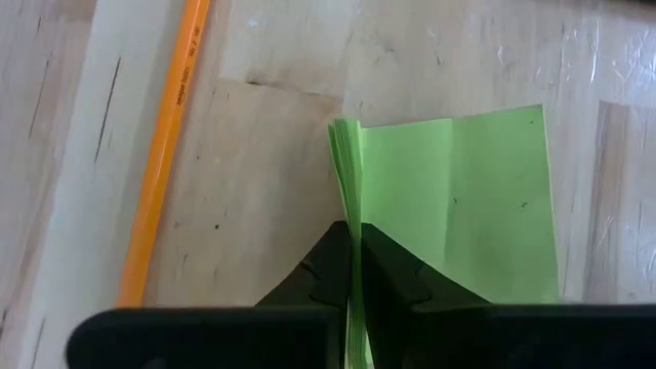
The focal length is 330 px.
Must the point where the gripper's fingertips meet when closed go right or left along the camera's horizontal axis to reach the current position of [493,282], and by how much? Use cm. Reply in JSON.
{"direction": "right", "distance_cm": 4.4}

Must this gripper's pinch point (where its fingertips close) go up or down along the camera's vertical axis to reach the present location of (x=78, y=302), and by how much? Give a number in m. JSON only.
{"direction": "down", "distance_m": 0.020}

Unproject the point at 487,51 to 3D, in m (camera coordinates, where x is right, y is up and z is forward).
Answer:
(0.055, 0.044, 0.113)

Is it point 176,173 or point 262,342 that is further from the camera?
point 176,173

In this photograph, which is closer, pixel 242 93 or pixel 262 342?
pixel 262 342

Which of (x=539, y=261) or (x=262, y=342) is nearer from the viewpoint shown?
(x=262, y=342)

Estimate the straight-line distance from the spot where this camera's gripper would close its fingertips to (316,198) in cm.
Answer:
1.9

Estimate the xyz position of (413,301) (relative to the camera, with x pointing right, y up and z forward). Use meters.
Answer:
(0.016, -0.022, 0.061)

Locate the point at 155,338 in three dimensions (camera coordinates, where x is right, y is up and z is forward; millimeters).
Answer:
(-17, -16, 34)

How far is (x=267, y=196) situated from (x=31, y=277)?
0.080 meters

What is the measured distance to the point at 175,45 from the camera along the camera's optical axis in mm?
110

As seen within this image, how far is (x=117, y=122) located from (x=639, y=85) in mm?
177

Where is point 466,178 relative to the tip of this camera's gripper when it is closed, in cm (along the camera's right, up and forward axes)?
(3.6, 2.0, 0.1)

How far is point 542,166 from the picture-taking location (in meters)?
0.111

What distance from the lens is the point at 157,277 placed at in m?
0.107

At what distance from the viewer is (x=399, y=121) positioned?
11.1 cm

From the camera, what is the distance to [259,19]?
11.3 centimetres

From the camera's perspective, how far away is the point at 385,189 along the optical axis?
0.110 m

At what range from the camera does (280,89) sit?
0.365 feet

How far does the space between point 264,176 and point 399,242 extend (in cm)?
4.9

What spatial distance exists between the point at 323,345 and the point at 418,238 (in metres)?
0.081

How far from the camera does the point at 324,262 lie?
0.075m

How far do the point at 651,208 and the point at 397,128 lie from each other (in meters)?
0.089

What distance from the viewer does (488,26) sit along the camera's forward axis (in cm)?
11.4

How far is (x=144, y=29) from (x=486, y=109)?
0.389ft
